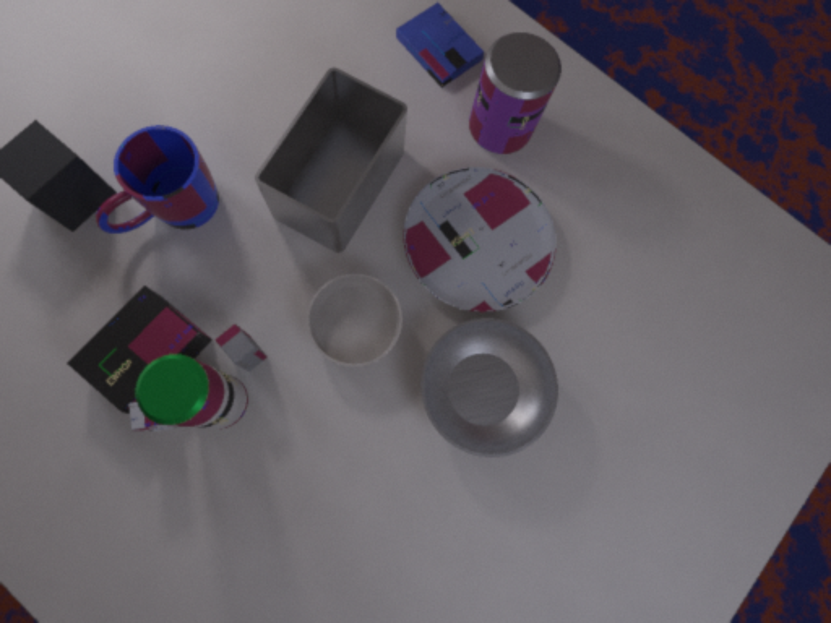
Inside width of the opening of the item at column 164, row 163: 0.069 metres
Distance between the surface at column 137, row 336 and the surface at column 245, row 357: 0.104 metres
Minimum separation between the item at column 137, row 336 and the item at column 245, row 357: 0.021 metres
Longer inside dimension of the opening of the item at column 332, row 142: 0.137 metres
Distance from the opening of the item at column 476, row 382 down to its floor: 0.032 metres
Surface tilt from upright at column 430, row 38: 90 deg
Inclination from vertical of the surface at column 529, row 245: 90 deg
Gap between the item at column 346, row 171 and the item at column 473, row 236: 0.039 metres
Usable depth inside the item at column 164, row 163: 0.073 metres
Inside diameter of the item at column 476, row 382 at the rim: 0.125 metres
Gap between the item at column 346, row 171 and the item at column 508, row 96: 0.079 metres
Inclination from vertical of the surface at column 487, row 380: 90 deg
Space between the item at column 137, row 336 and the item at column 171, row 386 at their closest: 0.023 metres
